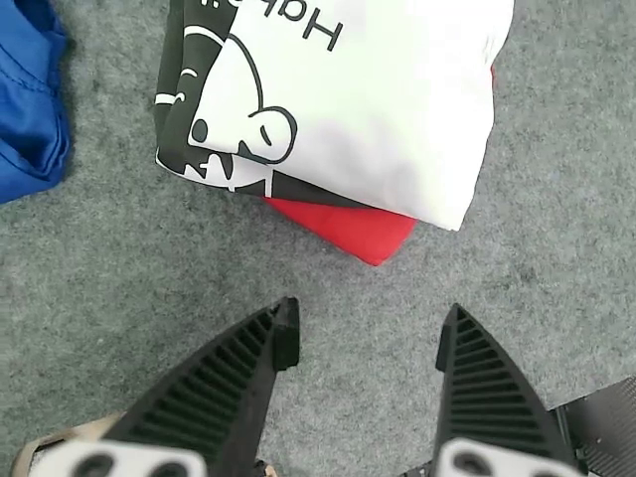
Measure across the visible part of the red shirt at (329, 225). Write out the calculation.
Real size ≈ 7.3 cm
Edge pixels: (279, 212), (401, 244)
Size in pixels = √((401 - 279)² + (244 - 212)²) = 126 px
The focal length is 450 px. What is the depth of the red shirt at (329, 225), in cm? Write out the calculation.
Distance from the camera = focal length · real size / size in pixels = 450 · 7.3 / 126 = 26.1 cm
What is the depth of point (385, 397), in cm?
29.0
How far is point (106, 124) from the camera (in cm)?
24.8
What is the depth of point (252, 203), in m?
0.269
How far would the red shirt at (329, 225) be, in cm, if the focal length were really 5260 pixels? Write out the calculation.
Distance from the camera = focal length · real size / size in pixels = 5260 · 7.3 / 126 = 304.7 cm
